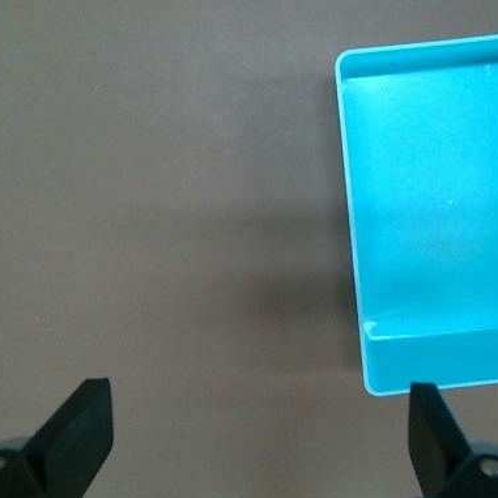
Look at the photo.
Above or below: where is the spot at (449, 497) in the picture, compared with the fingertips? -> below
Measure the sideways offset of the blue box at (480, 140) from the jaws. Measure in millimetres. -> 208 mm to the right
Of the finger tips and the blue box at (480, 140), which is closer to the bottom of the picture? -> the finger tips
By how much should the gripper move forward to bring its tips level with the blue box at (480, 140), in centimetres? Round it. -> 38 cm
